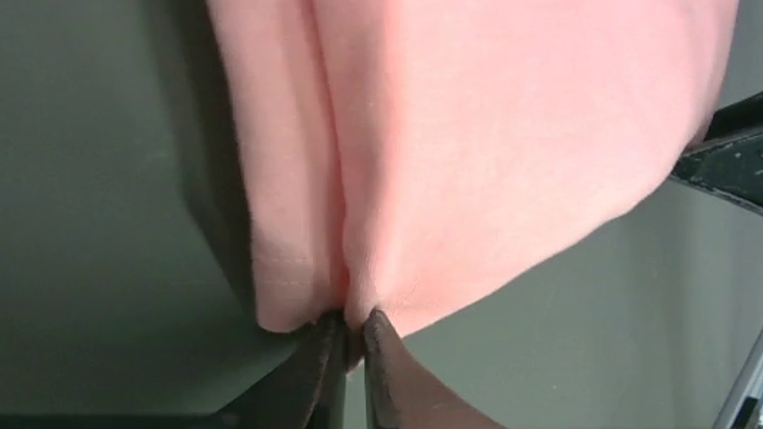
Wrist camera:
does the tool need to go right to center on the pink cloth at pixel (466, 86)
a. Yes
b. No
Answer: a. Yes
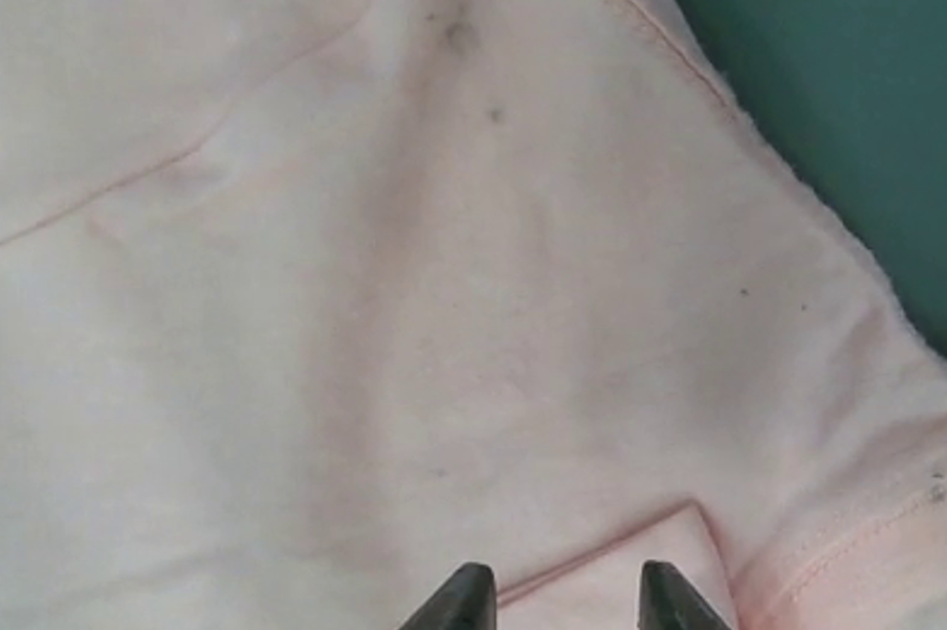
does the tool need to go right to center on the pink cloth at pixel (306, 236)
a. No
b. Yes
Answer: a. No
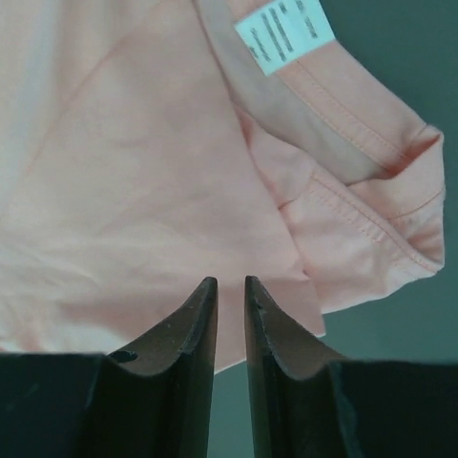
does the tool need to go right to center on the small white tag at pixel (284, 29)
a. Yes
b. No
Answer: a. Yes
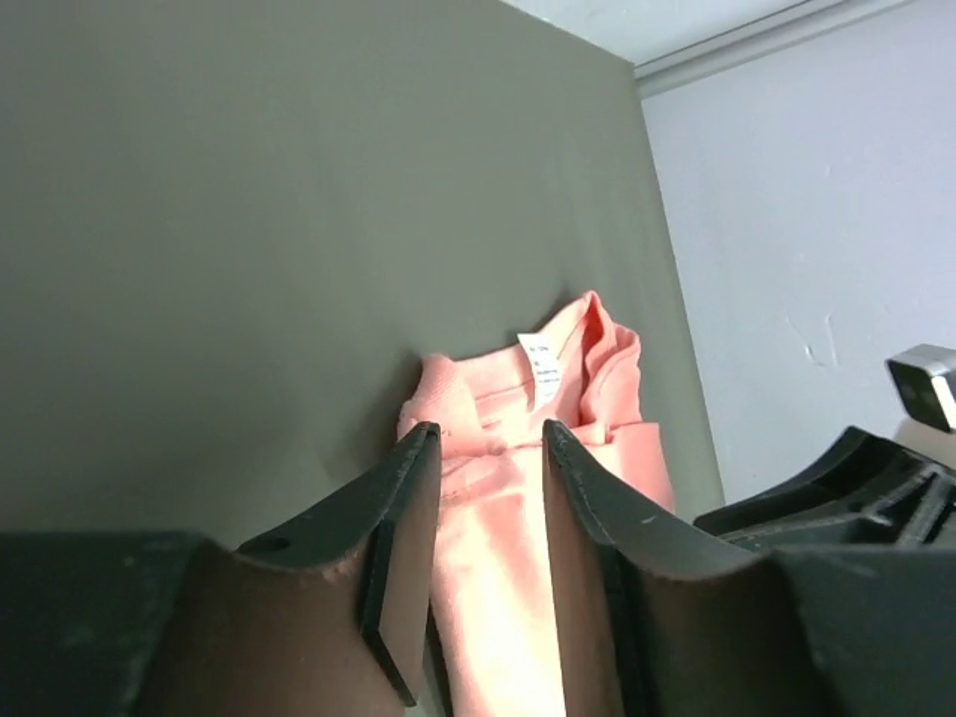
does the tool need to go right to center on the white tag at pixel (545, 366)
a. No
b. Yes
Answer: b. Yes
